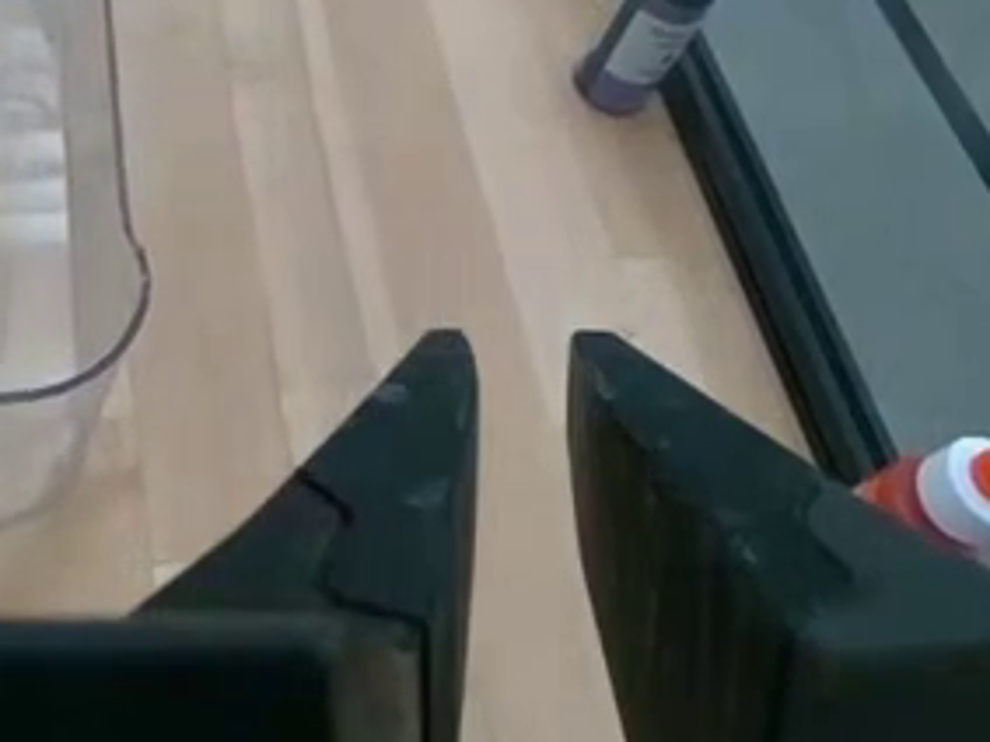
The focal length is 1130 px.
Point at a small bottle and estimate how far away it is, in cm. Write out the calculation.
Pixel: (956, 491)
Opposite edges: (952, 441), (988, 544)
Apparent span = √((988 − 952)² + (544 − 441)²) = 109 px
Real span ≈ 2.8 cm
Depth = focal length × real span / apparent span = 1130 × 2.8 / 109 = 29.0 cm
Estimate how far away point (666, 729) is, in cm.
7.7
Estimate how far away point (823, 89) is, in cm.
185.0
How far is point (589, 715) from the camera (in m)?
0.346
